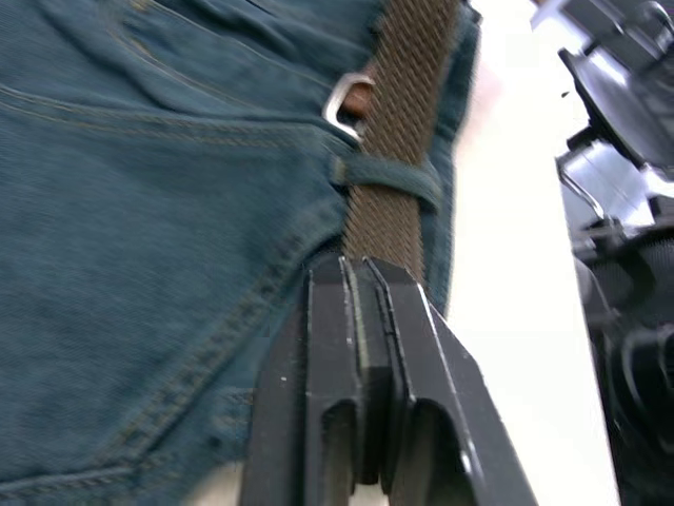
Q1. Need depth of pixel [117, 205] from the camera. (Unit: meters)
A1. About 0.159 m.

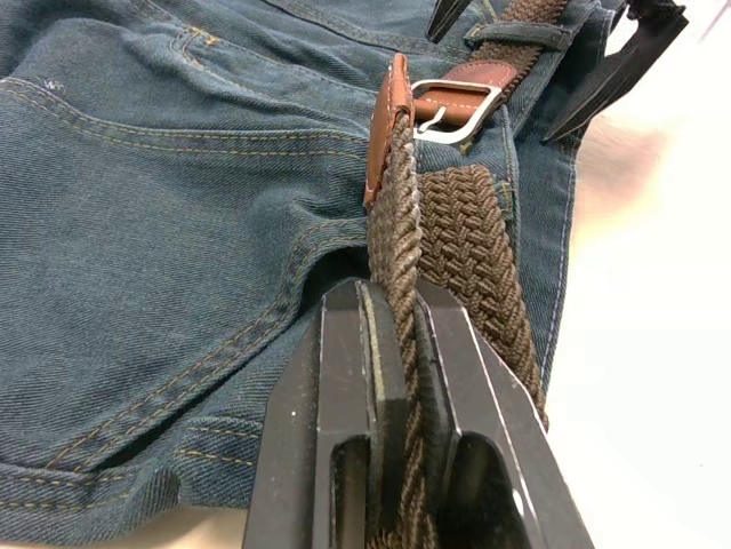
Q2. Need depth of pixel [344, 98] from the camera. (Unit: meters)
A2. About 0.197 m.

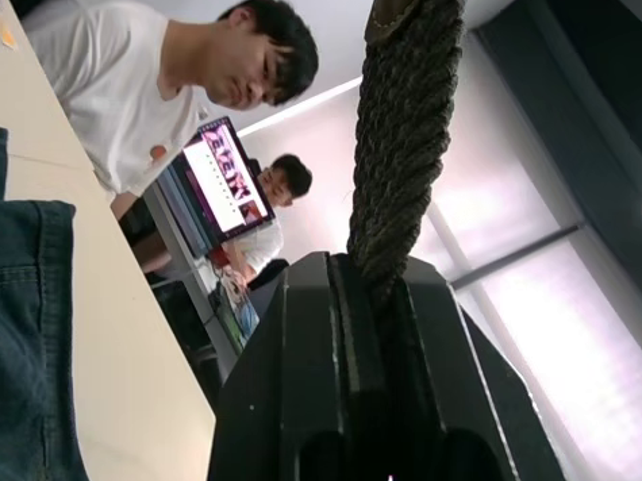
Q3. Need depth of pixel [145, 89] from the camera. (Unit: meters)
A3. About 1.139 m.

